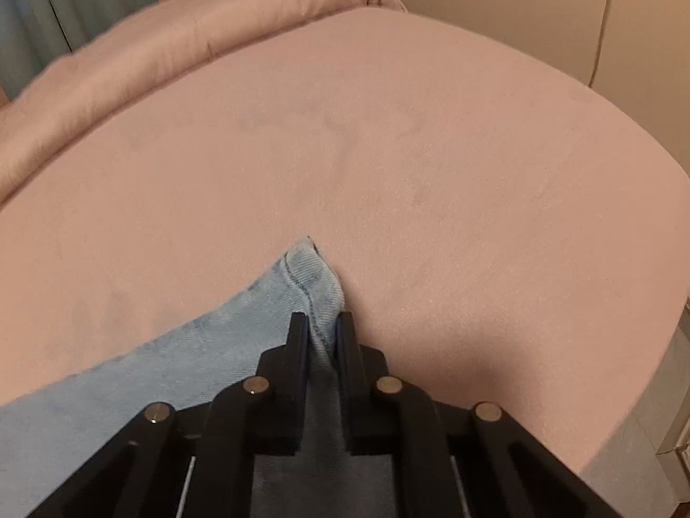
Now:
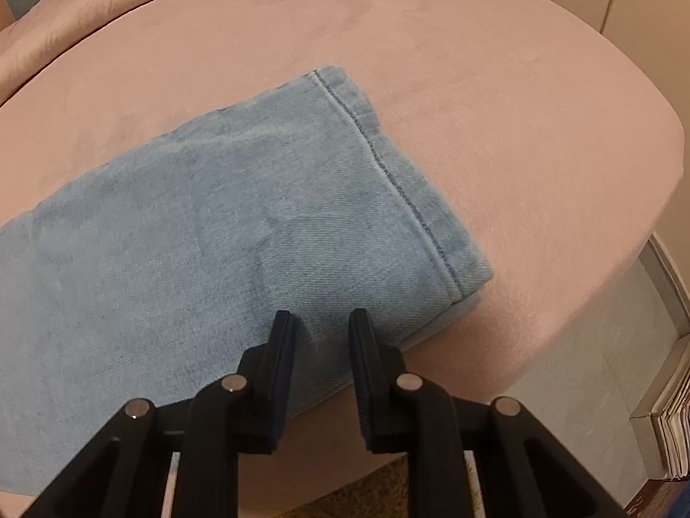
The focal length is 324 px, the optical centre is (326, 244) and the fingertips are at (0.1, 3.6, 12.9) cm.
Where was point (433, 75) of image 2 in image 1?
[434, 251]
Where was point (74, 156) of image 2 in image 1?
[74, 329]
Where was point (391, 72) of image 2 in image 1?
[389, 255]
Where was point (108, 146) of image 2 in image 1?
[106, 330]
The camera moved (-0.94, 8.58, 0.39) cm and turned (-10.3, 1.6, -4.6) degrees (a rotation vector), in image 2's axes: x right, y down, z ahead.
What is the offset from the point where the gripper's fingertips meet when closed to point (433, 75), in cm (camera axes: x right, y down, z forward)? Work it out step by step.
Match in image 1: (434, 251)
Lens distortion: too large to triangulate
Estimated depth ≈ 18.4 cm
Right of the camera ≈ 7.1 cm
Down from the camera ≈ -11.1 cm
Offset = (right, down, depth) − fingertips = (7.1, -11.1, 18.4) − (0.1, 3.6, 12.9) = (7.0, -14.7, 5.5) cm
Between the fingers? no
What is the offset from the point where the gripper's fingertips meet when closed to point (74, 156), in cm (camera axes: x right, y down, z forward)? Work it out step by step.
Match in image 1: (74, 329)
Lens distortion: too large to triangulate
Estimated depth ≈ 18.7 cm
Right of the camera ≈ -19.5 cm
Down from the camera ≈ -6.8 cm
Offset = (right, down, depth) − fingertips = (-19.5, -6.8, 18.7) − (0.1, 3.6, 12.9) = (-19.6, -10.4, 5.8) cm
Between the fingers? no
